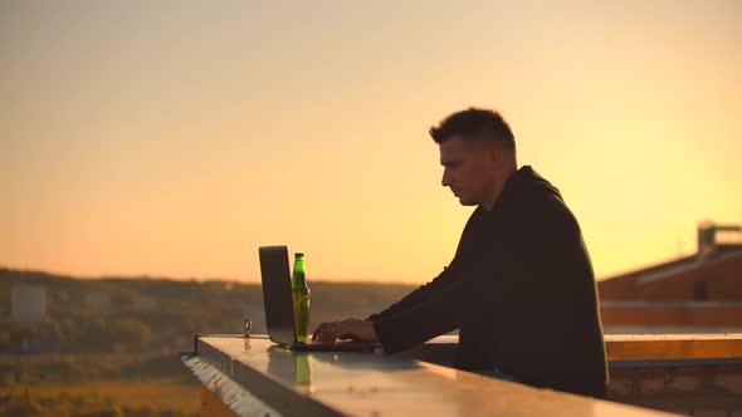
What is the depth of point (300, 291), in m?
3.29
